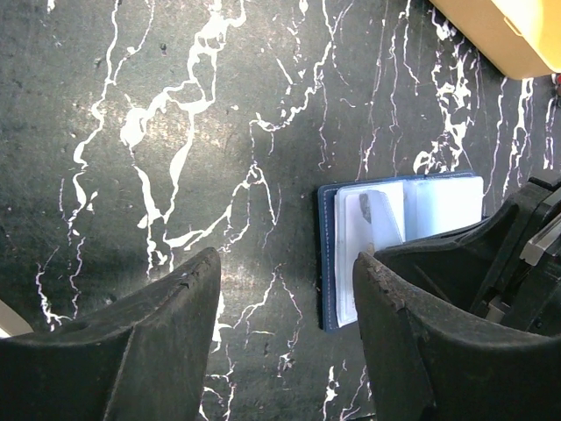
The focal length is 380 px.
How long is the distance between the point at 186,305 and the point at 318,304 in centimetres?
17.3

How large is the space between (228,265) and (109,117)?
103 millimetres

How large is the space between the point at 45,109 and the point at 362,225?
0.192 m

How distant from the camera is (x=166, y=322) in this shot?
87mm

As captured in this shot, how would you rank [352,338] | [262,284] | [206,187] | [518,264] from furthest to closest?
[352,338] → [262,284] → [206,187] → [518,264]

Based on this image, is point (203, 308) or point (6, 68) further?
point (6, 68)

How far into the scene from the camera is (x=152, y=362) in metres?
0.078

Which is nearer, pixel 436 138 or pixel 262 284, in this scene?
pixel 262 284

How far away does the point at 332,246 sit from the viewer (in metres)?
0.252

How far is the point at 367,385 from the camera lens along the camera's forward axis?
29.3 centimetres

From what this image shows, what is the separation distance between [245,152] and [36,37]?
0.114m

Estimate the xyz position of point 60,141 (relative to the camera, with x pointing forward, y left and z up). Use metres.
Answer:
(0.181, 0.104, 0.033)

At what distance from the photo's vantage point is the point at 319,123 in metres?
0.251

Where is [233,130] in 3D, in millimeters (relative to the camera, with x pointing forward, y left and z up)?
(223, 27, 47)

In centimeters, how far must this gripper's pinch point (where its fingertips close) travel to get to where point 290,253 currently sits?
10.0

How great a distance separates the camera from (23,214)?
176mm

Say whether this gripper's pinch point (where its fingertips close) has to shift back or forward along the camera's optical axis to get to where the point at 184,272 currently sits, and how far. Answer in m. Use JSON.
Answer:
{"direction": "back", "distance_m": 0.031}

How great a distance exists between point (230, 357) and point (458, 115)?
0.266m

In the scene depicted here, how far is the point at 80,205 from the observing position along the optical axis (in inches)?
7.37

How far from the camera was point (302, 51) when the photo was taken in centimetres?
24.1

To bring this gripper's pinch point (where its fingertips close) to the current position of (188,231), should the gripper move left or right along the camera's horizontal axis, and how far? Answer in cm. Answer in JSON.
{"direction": "left", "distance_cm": 5.4}

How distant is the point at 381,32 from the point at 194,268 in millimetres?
233

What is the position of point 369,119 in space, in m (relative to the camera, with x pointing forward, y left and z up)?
(0.272, -0.064, 0.065)

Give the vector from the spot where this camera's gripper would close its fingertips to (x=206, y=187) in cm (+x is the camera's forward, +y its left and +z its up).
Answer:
(6.8, 4.4, 3.2)

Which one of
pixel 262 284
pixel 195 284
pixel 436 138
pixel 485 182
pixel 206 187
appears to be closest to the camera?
pixel 195 284

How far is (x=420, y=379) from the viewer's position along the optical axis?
0.071m
